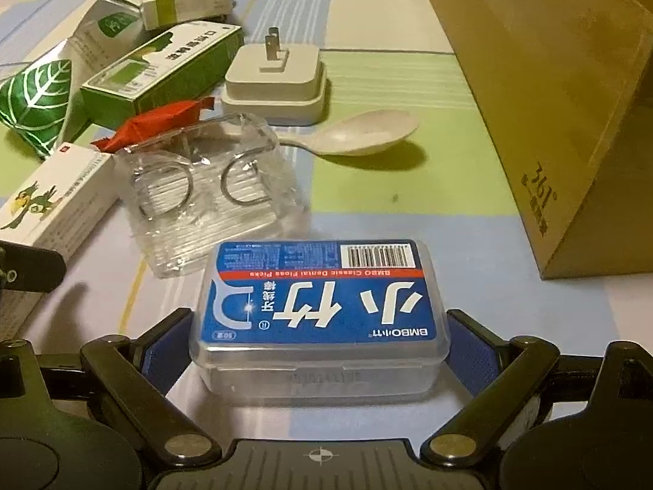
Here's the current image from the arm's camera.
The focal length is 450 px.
Operator: The length of the blue label at 272,292 is what?
Robot: About 67 mm.
Operator: If I'm looking through this camera, how far away is the cardboard box at 638,93?
Robot: About 117 mm.
Operator: Tell me how far into the scene the blue label at 272,292 sits, measured from the camera.
Robot: About 134 mm.
Operator: what's the real distance the blue label at 272,292 to the cardboard box at 638,93
Robot: About 134 mm.
